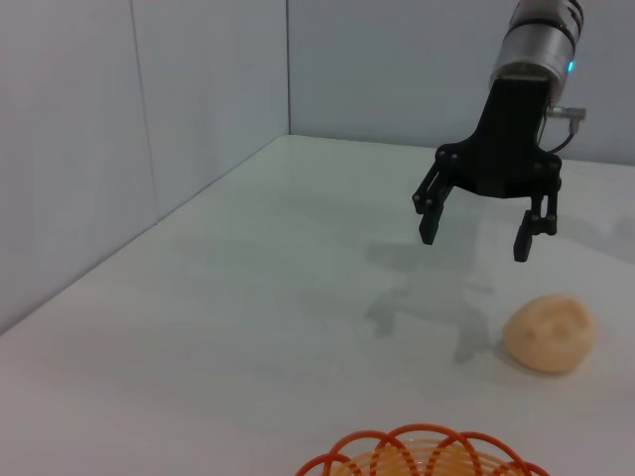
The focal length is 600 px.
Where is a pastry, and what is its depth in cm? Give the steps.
Position in the image: (550, 334)
Edges: (521, 364), (581, 304)
Apparent size = sqrt((581 - 521)^2 + (364 - 304)^2) = 85 px
True size: about 6.3 cm
Distance = focal length * true size / apparent size = 600 * 6.3 / 85 = 44.5 cm
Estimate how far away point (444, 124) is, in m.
0.916
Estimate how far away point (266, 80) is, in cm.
88.3
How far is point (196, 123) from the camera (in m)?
0.723
